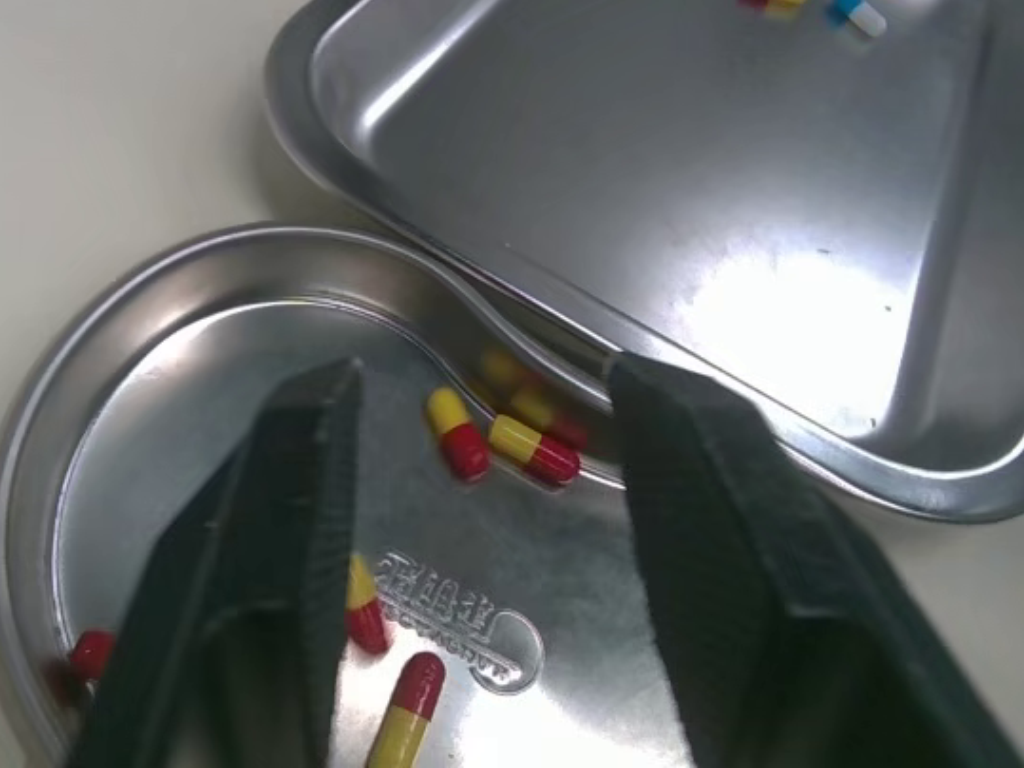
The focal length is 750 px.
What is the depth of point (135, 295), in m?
0.154
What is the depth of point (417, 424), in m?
0.164
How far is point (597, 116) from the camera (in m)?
0.227
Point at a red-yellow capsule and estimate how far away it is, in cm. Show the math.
Location: (464, 449)
Opposite edges: (433, 394), (480, 476)
Apparent size = √((480 - 433)² + (476 - 394)²) = 95 px
Actual size ≈ 2.0 cm
Depth = focal length · actual size / apparent size = 750 · 2.0 / 95 = 15.8 cm
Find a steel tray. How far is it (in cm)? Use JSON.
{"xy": [772, 202], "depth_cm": 21.9}
